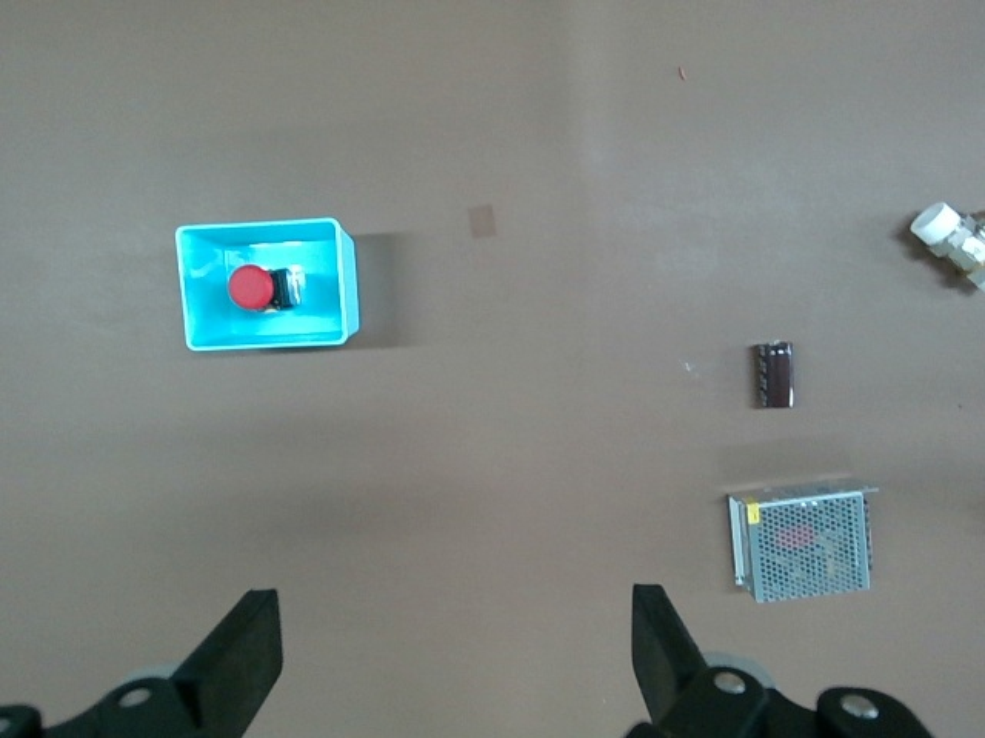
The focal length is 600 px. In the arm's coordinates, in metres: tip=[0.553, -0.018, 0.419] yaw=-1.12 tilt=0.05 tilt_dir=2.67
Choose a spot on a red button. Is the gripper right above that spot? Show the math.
Red button: at (251, 283)
Spot straight below the gripper: (505, 386)
Gap right in the picture ≈ -0.213 m
Gap up in the picture ≈ 0.102 m
Picture right, in the arm's axes = (cos(yaw), sin(yaw)) = (cos(-1.12), sin(-1.12)) = (0.436, -0.900)
Picture up, in the arm's axes = (-sin(yaw), cos(yaw)) = (0.900, 0.436)
Move = gap right * picture right + gap up * picture up = -0.213 * (0.436, -0.900) + 0.102 * (0.900, 0.436) = (-0.001, 0.236) m
New position = tip + move = (0.553, -0.018) + (-0.001, 0.236) = (0.552, 0.218) m
Distance to move = sqrt((-0.001)^2 + 0.236^2) = 0.236 m
Lined up (within 0.02 m)? 0.236 >= 0.02, so no
